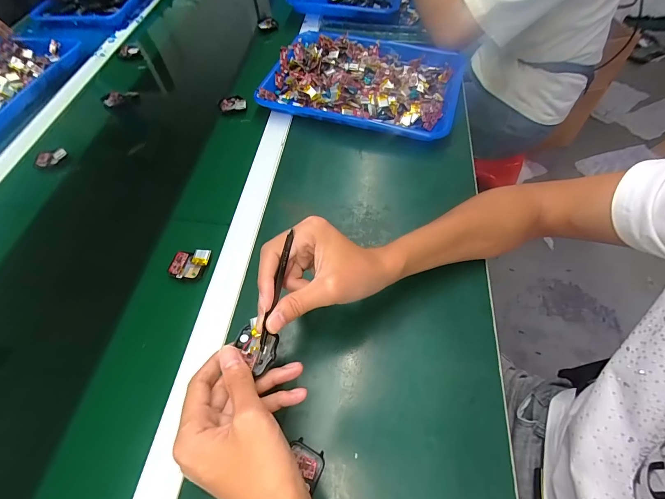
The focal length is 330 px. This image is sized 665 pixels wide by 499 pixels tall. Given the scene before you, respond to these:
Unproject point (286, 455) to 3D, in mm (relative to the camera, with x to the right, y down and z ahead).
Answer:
(-32, 141, 223)

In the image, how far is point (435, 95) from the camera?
55.3 cm

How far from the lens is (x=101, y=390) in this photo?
13.43 inches

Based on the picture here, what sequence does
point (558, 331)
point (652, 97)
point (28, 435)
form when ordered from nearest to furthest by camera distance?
point (28, 435), point (558, 331), point (652, 97)

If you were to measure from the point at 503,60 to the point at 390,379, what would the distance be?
0.867 meters

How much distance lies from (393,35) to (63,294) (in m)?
1.184

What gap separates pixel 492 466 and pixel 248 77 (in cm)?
94.1

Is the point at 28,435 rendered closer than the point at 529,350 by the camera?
Yes

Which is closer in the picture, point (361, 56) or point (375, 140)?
point (375, 140)

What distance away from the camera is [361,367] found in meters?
0.347

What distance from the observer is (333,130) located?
0.564 metres

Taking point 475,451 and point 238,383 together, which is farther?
point 475,451

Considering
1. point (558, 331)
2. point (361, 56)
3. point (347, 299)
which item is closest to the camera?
point (347, 299)

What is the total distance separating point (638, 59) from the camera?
167.9cm

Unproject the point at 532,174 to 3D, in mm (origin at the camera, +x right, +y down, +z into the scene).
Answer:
(855, -321, 1392)

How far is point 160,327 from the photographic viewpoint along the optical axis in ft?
1.254

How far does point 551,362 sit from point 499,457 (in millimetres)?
865

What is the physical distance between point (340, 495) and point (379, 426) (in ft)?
0.218

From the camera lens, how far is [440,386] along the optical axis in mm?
332

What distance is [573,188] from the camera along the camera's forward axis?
361mm

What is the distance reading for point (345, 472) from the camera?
0.982ft

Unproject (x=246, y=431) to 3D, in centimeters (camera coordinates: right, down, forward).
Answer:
(-5.8, 12.4, 22.2)

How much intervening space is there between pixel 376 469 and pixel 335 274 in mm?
186
